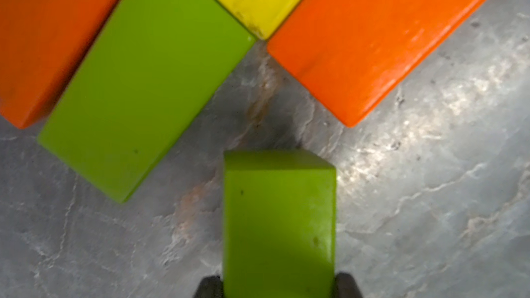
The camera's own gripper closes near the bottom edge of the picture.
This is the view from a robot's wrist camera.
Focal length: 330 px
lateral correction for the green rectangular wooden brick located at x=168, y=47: left
